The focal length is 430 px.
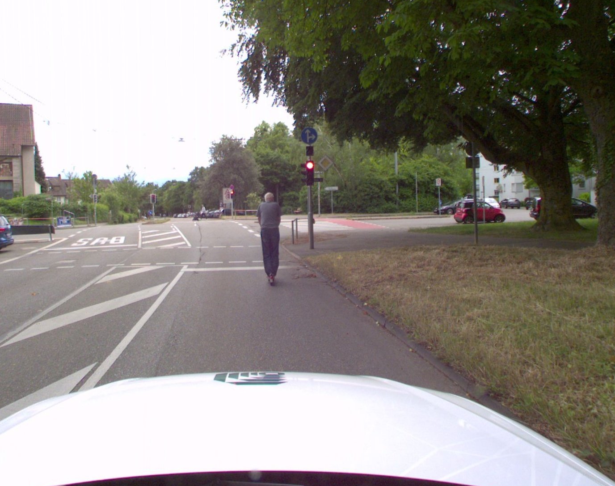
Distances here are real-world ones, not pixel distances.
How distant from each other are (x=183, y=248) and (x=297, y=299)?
33.2 ft

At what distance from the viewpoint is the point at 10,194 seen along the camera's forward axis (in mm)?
41781

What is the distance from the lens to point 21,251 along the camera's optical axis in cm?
1619

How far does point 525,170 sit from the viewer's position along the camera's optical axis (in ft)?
55.3

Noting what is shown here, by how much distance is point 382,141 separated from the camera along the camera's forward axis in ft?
64.0

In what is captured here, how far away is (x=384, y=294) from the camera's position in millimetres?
6842

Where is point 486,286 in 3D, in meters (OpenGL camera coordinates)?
(2.39, -0.57, -6.45)

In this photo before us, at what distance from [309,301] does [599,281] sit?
13.1 feet

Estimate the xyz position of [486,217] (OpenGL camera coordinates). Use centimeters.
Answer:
(1102, 169, -2936)

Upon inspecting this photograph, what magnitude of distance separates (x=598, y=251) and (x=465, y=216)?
21.9 metres

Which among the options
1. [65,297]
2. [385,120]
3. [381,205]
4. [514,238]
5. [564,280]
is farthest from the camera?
[381,205]

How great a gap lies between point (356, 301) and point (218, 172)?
4942cm

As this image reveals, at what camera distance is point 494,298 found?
577 centimetres

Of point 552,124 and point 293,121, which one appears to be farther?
point 293,121

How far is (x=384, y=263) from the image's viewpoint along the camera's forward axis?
30.4 feet

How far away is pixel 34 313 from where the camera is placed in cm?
635

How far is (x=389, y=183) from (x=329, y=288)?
3944 centimetres

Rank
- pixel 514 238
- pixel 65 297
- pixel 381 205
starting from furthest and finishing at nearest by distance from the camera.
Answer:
pixel 381 205, pixel 514 238, pixel 65 297

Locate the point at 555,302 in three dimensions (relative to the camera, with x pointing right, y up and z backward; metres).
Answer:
(2.73, -0.63, -5.42)

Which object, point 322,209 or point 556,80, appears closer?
point 556,80

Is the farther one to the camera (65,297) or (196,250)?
(196,250)

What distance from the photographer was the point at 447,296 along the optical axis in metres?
6.12

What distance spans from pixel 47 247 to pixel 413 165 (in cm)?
3946
